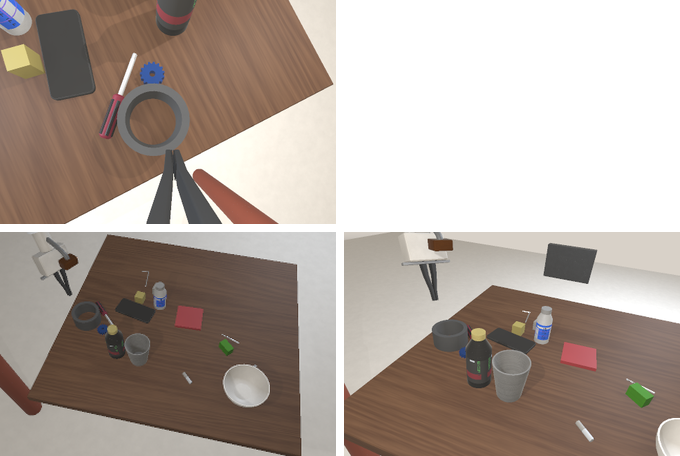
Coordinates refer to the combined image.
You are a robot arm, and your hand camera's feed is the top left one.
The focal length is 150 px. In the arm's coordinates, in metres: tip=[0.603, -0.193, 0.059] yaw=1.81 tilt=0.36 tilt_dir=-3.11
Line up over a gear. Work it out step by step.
Gear: pixel (150, 70)
Spot straight below the gripper: (163, 148)
Gap right in the picture ≈ -0.017 m
Gap up in the picture ≈ 0.119 m
Picture right, in the arm's axes = (cos(yaw), sin(yaw)) = (cos(1.81), sin(1.81)) = (-0.237, 0.972)
Picture up, in the arm's axes = (-sin(yaw), cos(yaw)) = (-0.972, -0.237)
Move = gap right * picture right + gap up * picture up = -0.017 * (-0.237, 0.972) + 0.119 * (-0.972, -0.237) = (-0.112, -0.045) m
Goal = tip + move = (0.603, -0.193) + (-0.112, -0.045) = (0.491, -0.238) m
Distance to move = sqrt((-0.112)^2 + (-0.045)^2) = 0.121 m
Lined up before moving (within 0.02 m)? 0.121 >= 0.02, so no
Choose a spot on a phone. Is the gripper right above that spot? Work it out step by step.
Phone: pixel (65, 54)
Spot straight below the gripper: (163, 148)
Gap right in the picture ≈ -0.153 m
Gap up in the picture ≈ 0.141 m
Picture right, in the arm's axes = (cos(yaw), sin(yaw)) = (cos(1.81), sin(1.81)) = (-0.237, 0.972)
Picture up, in the arm's axes = (-sin(yaw), cos(yaw)) = (-0.972, -0.237)
Move = gap right * picture right + gap up * picture up = -0.153 * (-0.237, 0.972) + 0.141 * (-0.972, -0.237) = (-0.101, -0.182) m
Goal = tip + move = (0.603, -0.193) + (-0.101, -0.182) = (0.502, -0.375) m
Distance to move = sqrt((-0.101)^2 + (-0.182)^2) = 0.208 m
Lined up (within 0.02 m)? 0.208 >= 0.02, so no
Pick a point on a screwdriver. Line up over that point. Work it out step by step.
Screwdriver: pixel (115, 104)
Spot straight below the gripper: (163, 148)
Gap right in the picture ≈ -0.070 m
Gap up in the picture ≈ 0.062 m
Picture right, in the arm's axes = (cos(yaw), sin(yaw)) = (cos(1.81), sin(1.81)) = (-0.237, 0.972)
Picture up, in the arm's axes = (-sin(yaw), cos(yaw)) = (-0.972, -0.237)
Move = gap right * picture right + gap up * picture up = -0.070 * (-0.237, 0.972) + 0.062 * (-0.972, -0.237) = (-0.044, -0.083) m
Goal = tip + move = (0.603, -0.193) + (-0.044, -0.083) = (0.559, -0.276) m
Distance to move = sqrt((-0.044)^2 + (-0.083)^2) = 0.094 m
Lined up before moving (within 0.02 m)? 0.094 >= 0.02, so no
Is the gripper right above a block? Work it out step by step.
Block: pixel (22, 62)
Spot straight below the gripper: (163, 148)
Gap right in the picture ≈ -0.198 m
Gap up in the picture ≈ 0.117 m
Picture right, in the arm's axes = (cos(yaw), sin(yaw)) = (cos(1.81), sin(1.81)) = (-0.237, 0.972)
Picture up, in the arm's axes = (-sin(yaw), cos(yaw)) = (-0.972, -0.237)
Move = gap right * picture right + gap up * picture up = -0.198 * (-0.237, 0.972) + 0.117 * (-0.972, -0.237) = (-0.067, -0.220) m
Goal = tip + move = (0.603, -0.193) + (-0.067, -0.220) = (0.536, -0.413) m
Distance to move = sqrt((-0.067)^2 + (-0.220)^2) = 0.230 m
Lined up (within 0.02 m)? 0.230 >= 0.02, so no
